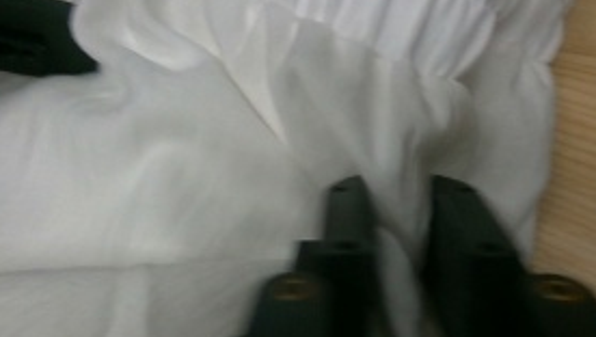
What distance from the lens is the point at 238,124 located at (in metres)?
0.115

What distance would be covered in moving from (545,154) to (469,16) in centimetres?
3.5

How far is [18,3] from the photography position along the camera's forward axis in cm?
15.6

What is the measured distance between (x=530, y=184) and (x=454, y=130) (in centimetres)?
2.0

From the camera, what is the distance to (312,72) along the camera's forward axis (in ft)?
0.358

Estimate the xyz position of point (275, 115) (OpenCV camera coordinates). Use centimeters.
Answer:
(-0.5, -1.2, 11.2)

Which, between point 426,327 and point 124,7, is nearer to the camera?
point 426,327

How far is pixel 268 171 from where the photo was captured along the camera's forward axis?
0.105 metres

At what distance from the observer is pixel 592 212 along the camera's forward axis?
0.106 m

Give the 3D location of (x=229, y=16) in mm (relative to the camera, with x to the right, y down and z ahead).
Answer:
(-18, -42, 137)

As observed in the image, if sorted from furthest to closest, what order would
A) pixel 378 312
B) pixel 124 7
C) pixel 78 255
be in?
pixel 124 7 → pixel 78 255 → pixel 378 312

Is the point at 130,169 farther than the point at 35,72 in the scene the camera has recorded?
No

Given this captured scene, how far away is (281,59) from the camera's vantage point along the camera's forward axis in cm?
11.7

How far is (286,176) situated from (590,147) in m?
0.078

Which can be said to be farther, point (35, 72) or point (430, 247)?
point (35, 72)

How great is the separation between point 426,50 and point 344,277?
5.9 cm

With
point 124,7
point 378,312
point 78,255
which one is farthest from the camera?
point 124,7

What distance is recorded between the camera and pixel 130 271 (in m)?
0.102

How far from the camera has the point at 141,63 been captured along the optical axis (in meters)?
0.140

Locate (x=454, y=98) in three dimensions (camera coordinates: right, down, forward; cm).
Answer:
(3.3, -1.5, 9.7)

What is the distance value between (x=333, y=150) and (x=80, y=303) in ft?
0.202

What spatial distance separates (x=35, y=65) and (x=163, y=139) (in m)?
0.067

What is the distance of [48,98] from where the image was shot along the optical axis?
14.5cm
